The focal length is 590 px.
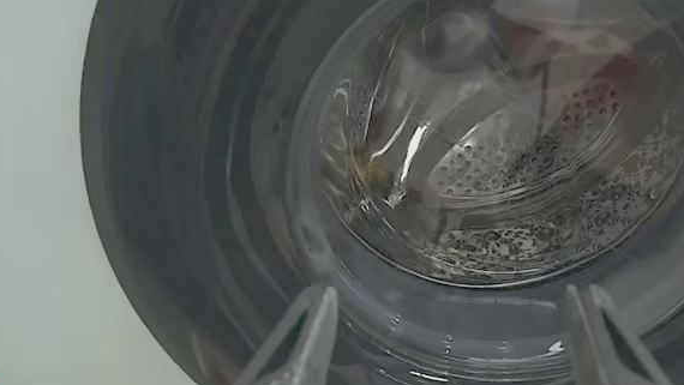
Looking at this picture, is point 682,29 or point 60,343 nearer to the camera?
point 682,29

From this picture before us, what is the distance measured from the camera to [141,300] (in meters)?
0.403

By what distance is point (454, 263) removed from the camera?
43.5 centimetres

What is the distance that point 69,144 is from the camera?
1.237ft

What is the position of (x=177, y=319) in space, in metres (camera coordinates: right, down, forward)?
(-0.108, 0.085, 0.404)

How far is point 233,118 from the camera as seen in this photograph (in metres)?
0.341

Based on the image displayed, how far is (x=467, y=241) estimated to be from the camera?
16.82 inches

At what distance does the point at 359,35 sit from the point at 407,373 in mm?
236

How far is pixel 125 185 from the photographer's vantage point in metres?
0.362

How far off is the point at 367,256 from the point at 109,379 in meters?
0.216

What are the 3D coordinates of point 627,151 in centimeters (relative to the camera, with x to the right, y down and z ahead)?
(19.1, -3.0, 37.8)

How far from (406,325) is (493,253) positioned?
8.5 cm

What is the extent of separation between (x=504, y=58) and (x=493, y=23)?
26 mm

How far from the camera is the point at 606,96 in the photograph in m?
0.360

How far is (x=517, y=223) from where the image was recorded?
417mm

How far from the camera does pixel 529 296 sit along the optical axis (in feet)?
1.435

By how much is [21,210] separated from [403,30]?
26.1 centimetres

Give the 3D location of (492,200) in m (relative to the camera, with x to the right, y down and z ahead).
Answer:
(0.107, 0.005, 0.412)

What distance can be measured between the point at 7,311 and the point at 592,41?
42.3cm
